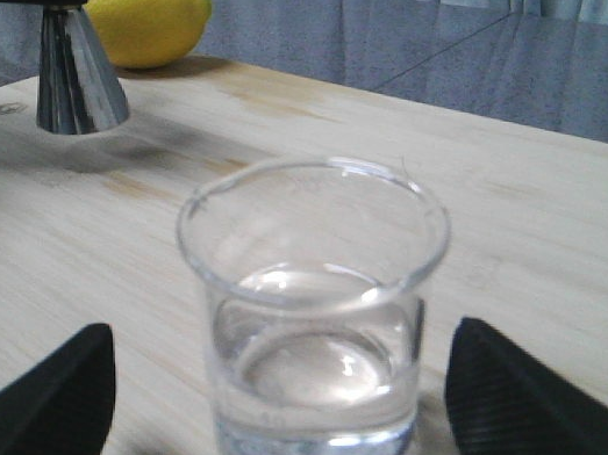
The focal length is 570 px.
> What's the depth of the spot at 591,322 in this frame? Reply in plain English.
The spot at 591,322 appears at a camera distance of 16.5 cm.
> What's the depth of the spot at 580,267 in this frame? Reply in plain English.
The spot at 580,267 appears at a camera distance of 18.7 cm.
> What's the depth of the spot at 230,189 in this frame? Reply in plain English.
The spot at 230,189 appears at a camera distance of 23.3 cm.
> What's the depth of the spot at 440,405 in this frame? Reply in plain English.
The spot at 440,405 appears at a camera distance of 14.0 cm.
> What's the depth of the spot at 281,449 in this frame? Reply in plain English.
The spot at 281,449 appears at a camera distance of 12.9 cm.
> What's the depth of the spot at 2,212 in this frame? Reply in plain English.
The spot at 2,212 appears at a camera distance of 22.0 cm.
